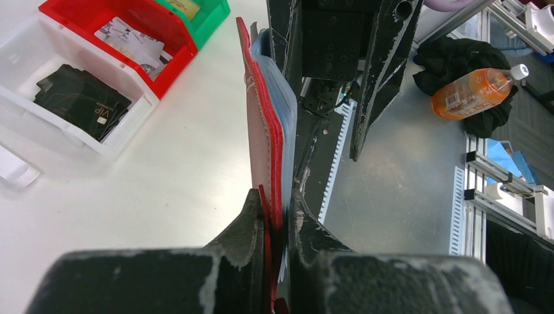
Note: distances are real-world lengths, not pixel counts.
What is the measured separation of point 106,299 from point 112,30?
1.850 feet

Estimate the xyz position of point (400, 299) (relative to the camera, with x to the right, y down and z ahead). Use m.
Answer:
(0.013, 0.016, 0.031)

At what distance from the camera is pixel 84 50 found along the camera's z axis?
397 millimetres

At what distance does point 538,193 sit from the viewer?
811 millimetres

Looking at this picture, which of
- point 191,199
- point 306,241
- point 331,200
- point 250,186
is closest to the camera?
point 306,241

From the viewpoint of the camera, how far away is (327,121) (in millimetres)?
610

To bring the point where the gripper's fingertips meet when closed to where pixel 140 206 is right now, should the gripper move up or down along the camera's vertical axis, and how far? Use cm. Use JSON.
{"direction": "down", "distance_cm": 5.5}

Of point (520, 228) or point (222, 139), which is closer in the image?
point (222, 139)

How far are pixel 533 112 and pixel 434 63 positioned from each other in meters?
2.89

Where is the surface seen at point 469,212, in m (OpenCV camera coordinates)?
(0.481, 0.140, 0.716)

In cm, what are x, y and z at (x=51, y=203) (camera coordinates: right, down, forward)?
(-31.7, 6.2, 38.5)

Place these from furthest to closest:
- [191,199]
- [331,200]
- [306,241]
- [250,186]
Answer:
[331,200] > [250,186] > [191,199] > [306,241]

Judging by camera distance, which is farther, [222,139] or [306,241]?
[222,139]

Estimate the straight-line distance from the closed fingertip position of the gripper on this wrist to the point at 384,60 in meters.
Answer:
0.09

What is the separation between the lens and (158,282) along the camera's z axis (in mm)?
32

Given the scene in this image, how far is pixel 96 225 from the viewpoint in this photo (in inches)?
15.68

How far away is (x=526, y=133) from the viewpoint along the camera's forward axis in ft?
8.44

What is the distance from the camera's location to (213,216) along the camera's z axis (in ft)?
1.53

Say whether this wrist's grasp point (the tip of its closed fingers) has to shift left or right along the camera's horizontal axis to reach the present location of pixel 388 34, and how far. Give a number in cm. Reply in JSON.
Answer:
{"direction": "right", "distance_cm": 5.8}

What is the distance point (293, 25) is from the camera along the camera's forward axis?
0.16 meters

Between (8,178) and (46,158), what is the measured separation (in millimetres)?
48

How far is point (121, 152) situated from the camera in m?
0.44

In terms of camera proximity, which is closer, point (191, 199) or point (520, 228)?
point (191, 199)

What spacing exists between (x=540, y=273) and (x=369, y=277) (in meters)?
1.16

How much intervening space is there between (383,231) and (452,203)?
24.0 centimetres

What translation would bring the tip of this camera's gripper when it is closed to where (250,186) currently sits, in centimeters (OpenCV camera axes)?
(-5.3, 3.2, 35.6)

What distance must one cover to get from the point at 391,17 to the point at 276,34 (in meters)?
0.06
